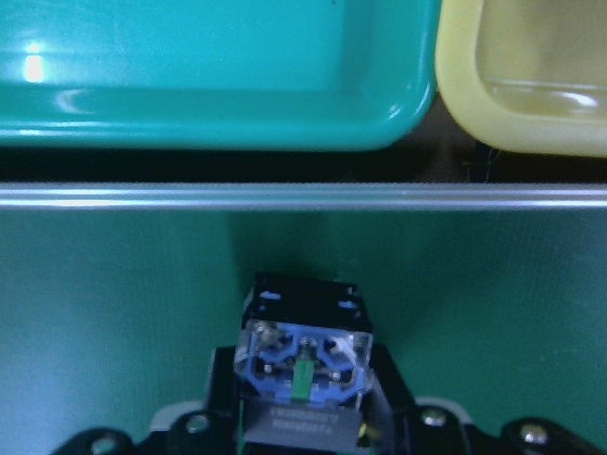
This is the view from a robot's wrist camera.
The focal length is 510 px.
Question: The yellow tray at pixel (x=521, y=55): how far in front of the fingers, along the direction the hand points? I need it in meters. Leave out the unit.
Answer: 0.061

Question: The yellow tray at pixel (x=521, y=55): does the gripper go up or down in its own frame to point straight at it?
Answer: up

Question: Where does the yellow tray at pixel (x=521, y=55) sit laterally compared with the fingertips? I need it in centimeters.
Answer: 9.6 to the right

